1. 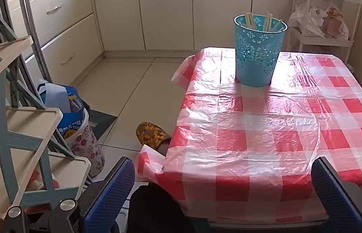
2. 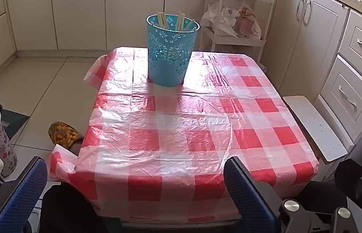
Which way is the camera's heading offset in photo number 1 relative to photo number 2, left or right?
left

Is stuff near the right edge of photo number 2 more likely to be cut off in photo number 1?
yes

